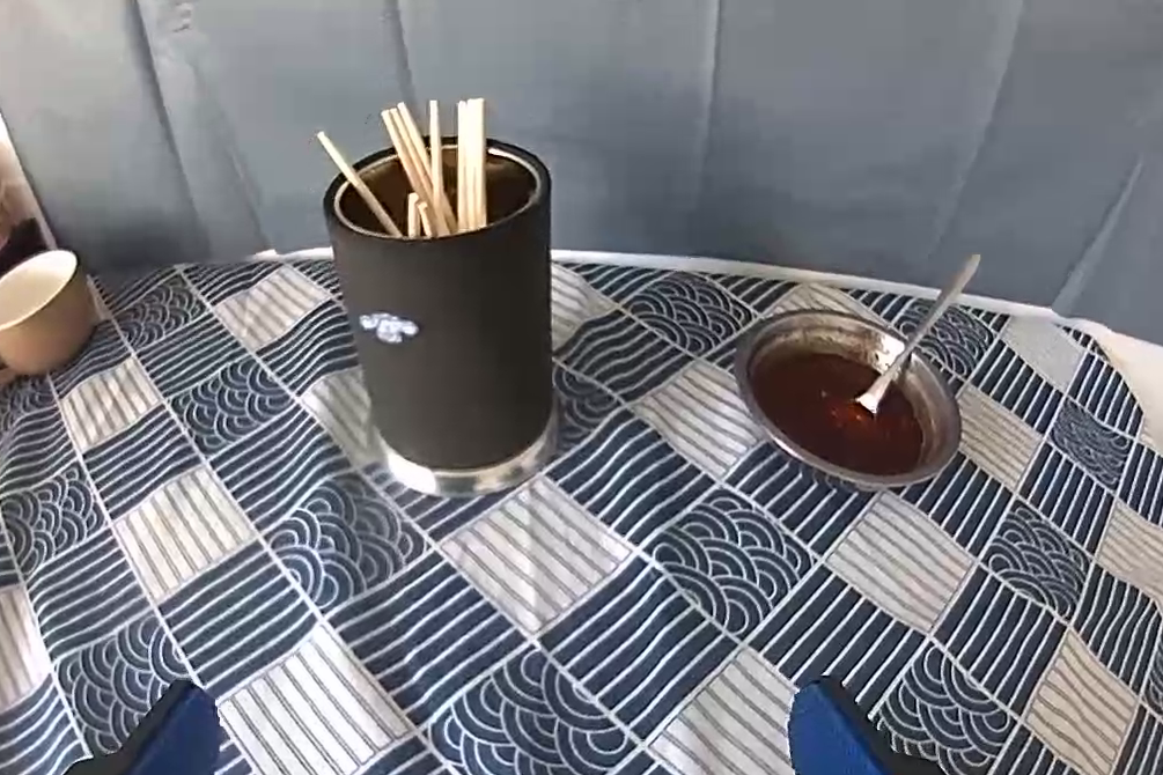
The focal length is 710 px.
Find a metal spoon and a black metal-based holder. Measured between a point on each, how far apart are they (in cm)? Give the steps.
Metal spoon: pixel (878, 389), depth ~ 40.4 cm
Black metal-based holder: pixel (454, 336), depth ~ 32.3 cm
Offset in the image plane ~ 26.2 cm
Depth offset = 40.4 - 32.3 = 8.1 cm
Straight-line distance = sqrt(offset in the image plane**2 + depth offset**2) = sqrt(26.2**2 + 8.1**2) = 27.4 cm
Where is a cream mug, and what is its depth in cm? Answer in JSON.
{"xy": [36, 315], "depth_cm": 44.9}
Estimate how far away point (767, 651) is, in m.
0.333
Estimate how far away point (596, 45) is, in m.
0.392
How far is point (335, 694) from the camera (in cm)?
33.0
